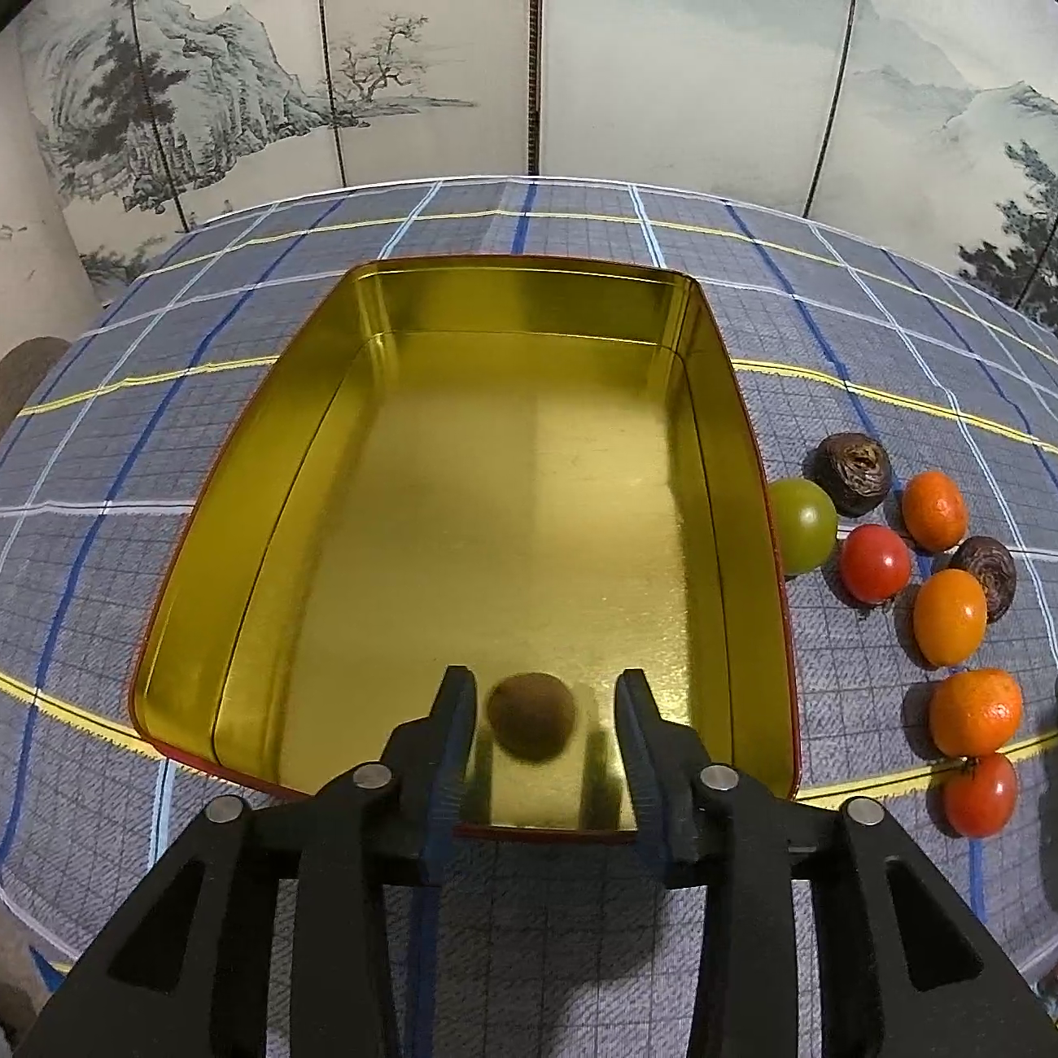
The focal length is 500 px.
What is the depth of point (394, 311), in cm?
23.3
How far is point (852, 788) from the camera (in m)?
0.135
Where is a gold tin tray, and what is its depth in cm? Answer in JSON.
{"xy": [270, 521], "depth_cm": 18.0}
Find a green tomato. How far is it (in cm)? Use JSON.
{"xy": [803, 523], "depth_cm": 15.6}
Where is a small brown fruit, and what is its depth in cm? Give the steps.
Pixel: (531, 717)
Edge pixels: (492, 731), (575, 703)
Size in the image = sqrt((575 - 492)^2 + (731 - 703)^2) = 88 px
Real size: about 2.8 cm
Distance from the camera = focal length * real size / size in the image = 500 * 2.8 / 88 = 15.9 cm
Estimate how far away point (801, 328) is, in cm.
27.8
